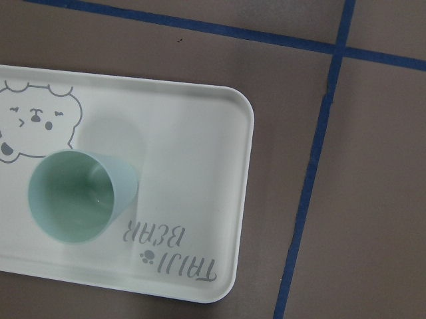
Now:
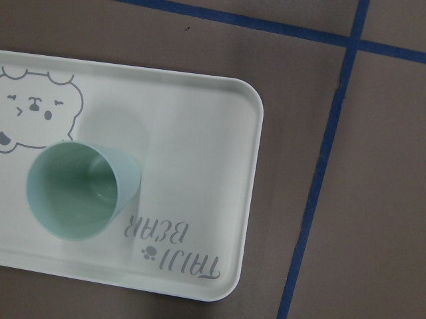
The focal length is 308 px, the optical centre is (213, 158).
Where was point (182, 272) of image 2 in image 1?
[180, 275]
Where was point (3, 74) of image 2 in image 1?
[6, 87]
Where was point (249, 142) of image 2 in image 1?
[242, 147]
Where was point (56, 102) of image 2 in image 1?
[56, 113]
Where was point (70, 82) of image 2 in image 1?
[70, 93]
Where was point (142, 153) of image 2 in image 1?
[139, 160]
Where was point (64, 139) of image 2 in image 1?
[64, 148]
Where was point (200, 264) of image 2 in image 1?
[197, 266]
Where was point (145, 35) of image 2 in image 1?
[140, 47]
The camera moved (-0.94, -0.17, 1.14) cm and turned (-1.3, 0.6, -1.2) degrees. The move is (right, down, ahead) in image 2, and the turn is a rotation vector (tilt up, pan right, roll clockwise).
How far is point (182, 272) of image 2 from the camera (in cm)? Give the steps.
Match in image 1: (180, 275)
Lens distortion: small
Without the rotation = (180, 275) rotated by (1.3, -0.6, 1.2) degrees = (175, 266)
Disparity in x = 175 − 182 = -7 px, too small to triangulate
Estimated depth ≈ 31.7 cm
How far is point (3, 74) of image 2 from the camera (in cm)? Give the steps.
Match in image 1: (6, 87)
Lens distortion: small
Without the rotation = (6, 87) rotated by (1.3, -0.6, 1.2) degrees = (2, 75)
Disparity in x = 2 − 3 = -1 px, too small to triangulate
Estimated depth ≈ 31.6 cm
